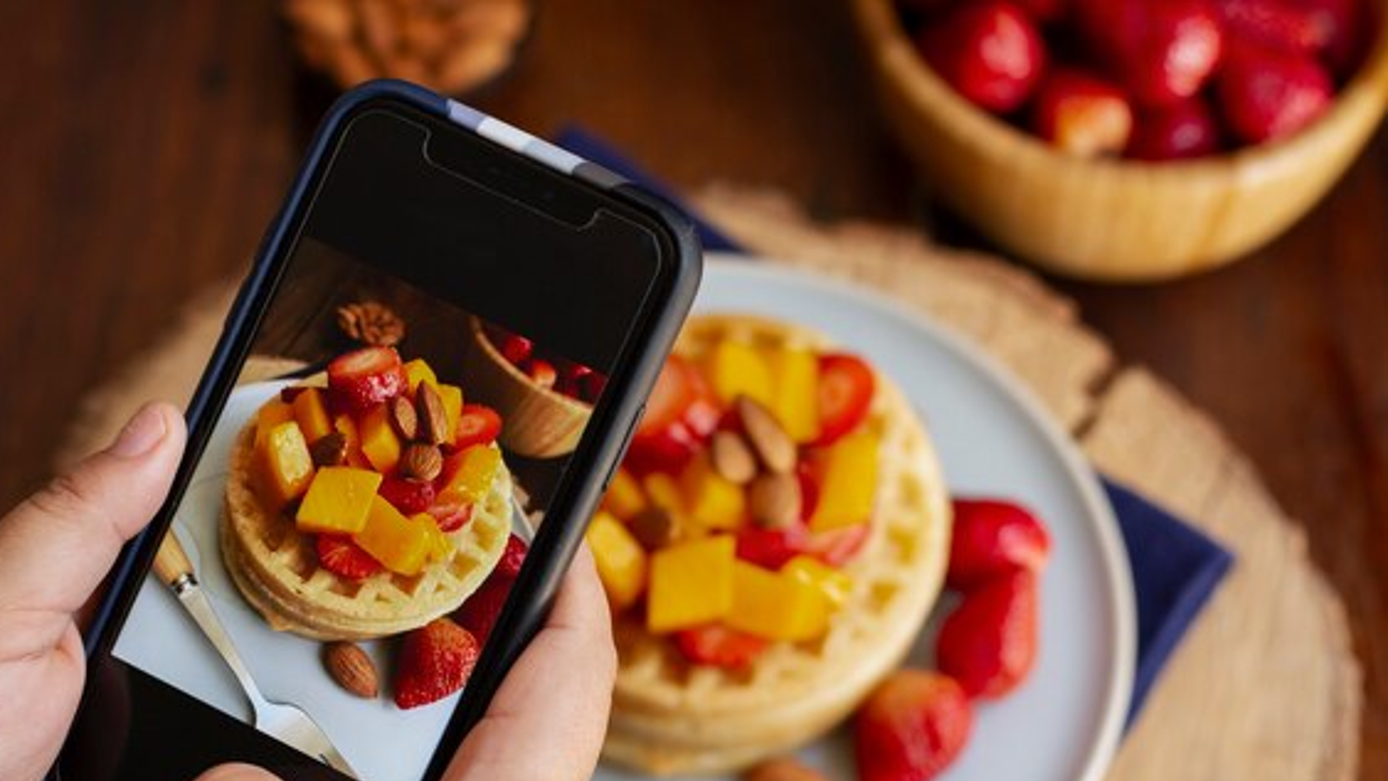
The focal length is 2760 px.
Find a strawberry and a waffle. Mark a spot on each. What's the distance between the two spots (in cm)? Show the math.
Strawberry: pixel (908, 735), depth ≈ 69.6 cm
Waffle: pixel (792, 671), depth ≈ 68.4 cm
Difference across the image ≈ 3.4 cm
Depth difference = 69.6 − 68.4 = 1.2 cm
Distance = √(difference across the image² + depth difference²) = √(3.4² + 1.2²) = 3.6 cm
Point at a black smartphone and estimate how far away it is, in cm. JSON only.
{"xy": [375, 474], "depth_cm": 57.9}
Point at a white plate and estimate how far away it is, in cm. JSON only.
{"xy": [1002, 752], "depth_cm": 71.1}
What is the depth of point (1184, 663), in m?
0.744
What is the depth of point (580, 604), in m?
0.588
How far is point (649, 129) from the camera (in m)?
0.862
